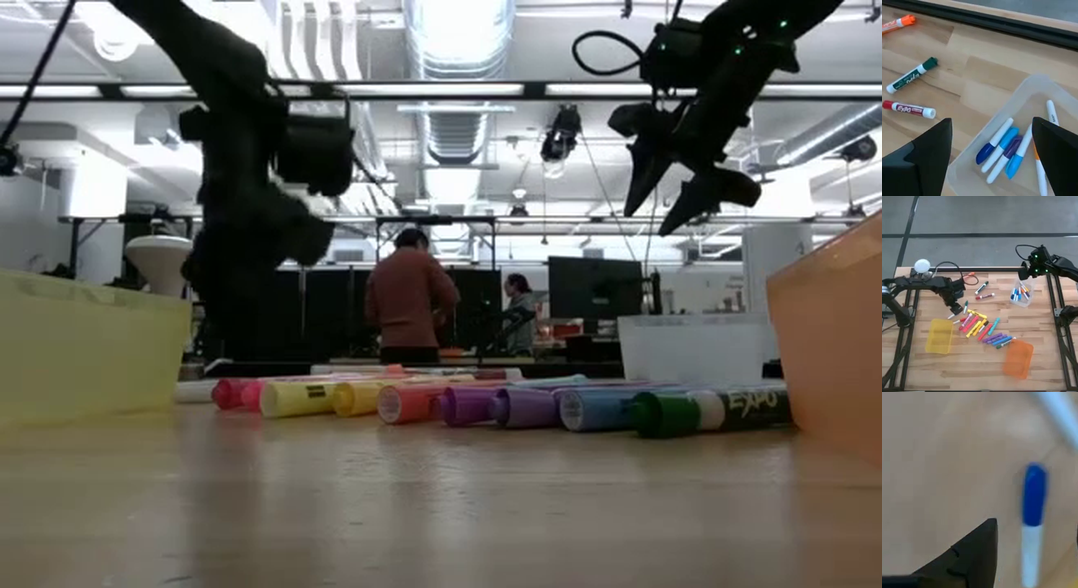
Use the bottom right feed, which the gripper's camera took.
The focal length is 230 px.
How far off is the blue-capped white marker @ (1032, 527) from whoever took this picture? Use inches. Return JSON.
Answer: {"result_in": 5.6}
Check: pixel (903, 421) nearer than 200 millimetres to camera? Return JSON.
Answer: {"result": true}
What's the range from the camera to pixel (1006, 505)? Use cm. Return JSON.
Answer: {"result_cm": 14.6}
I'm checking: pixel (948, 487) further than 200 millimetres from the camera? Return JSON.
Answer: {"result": false}
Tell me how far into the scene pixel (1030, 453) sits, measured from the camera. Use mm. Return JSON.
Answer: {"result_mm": 137}
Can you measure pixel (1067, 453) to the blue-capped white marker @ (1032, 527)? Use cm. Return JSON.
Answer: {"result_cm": 5.1}
